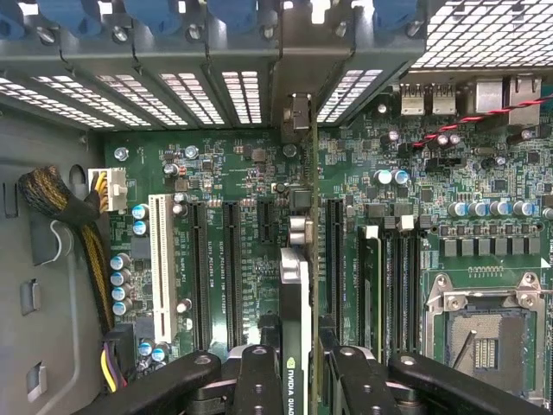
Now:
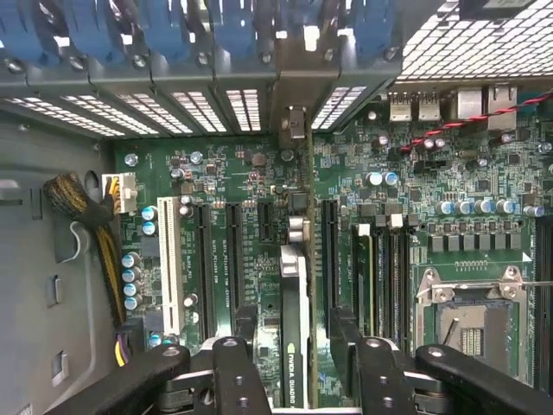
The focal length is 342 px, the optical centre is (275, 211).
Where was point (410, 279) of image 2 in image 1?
[420, 285]
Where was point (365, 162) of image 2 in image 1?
[373, 159]
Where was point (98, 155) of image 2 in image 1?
[85, 148]
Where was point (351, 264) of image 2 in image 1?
[357, 268]
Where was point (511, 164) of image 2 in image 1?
[531, 163]
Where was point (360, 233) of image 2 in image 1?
[368, 236]
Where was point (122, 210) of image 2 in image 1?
[110, 208]
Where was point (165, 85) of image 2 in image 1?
[151, 63]
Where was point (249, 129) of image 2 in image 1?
[249, 121]
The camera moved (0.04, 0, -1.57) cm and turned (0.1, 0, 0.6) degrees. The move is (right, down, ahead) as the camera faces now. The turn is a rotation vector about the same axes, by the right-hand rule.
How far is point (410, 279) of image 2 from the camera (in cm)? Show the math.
Same point in image 1: (420, 285)
Lens distortion: small
Without the rotation = (420, 285) rotated by (-0.1, 0, -0.6) degrees = (421, 284)
Shift in x = 421 - 410 = 11 px
Pixels from centre = 421 - 275 = 146 px
Depth = (focal length * move right - pixels from centre * move ahead) / shift = (342 * 0.04 - 146 * (-1.57)) / 11 = (13.68 - (-229.22)) / 11 = 242.9 / 11 = 22.1 cm
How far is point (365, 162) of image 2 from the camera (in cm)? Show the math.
Same point in image 1: (373, 159)
Lens distortion: small
Without the rotation = (373, 159) rotated by (-0.1, 0, -0.6) degrees = (372, 159)
Shift in x = 372 - 365 = 7 px, too small to triangulate
Depth ≈ 22.1 cm
